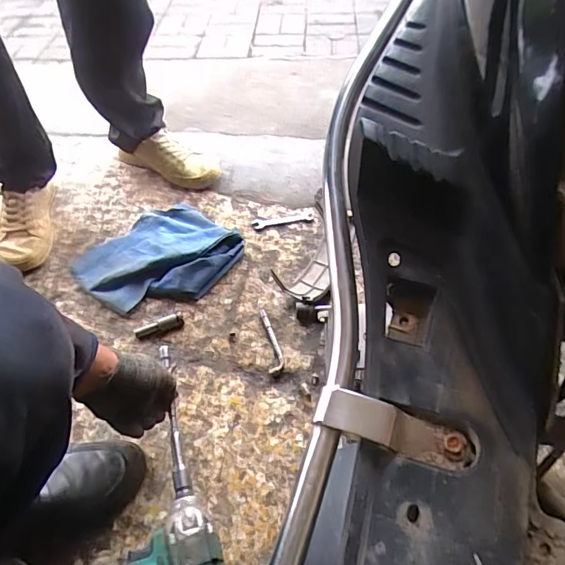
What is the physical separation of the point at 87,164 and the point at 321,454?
37.53 inches

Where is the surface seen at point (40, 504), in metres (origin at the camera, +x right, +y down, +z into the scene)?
(-0.276, 0.252, 0.522)

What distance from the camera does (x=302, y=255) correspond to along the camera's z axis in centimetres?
82.3

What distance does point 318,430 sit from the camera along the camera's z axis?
277 millimetres

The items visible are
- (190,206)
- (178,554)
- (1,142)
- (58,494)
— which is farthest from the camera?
(190,206)

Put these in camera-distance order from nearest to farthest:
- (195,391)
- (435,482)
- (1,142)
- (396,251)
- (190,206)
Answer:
(435,482)
(396,251)
(195,391)
(1,142)
(190,206)

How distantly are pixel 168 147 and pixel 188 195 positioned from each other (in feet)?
0.357

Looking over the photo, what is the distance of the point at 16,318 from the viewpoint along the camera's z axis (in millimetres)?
257

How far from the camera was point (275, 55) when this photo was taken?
1.705 metres

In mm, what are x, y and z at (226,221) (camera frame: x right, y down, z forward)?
(-111, -121, 898)

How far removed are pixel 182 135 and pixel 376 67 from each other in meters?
0.762

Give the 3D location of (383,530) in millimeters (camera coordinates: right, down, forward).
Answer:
(57, 139, 256)

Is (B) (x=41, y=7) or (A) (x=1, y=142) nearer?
(A) (x=1, y=142)

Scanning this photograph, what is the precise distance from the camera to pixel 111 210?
0.931 m

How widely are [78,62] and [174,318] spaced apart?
1.564 ft

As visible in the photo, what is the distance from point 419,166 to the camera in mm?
306

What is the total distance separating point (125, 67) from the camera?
0.824 metres

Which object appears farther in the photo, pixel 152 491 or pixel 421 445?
pixel 152 491

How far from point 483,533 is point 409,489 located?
0.044m

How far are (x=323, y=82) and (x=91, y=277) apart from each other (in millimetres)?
952

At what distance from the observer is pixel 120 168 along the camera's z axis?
39.64 inches

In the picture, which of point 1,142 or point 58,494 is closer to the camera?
point 58,494

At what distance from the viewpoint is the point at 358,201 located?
34.0cm
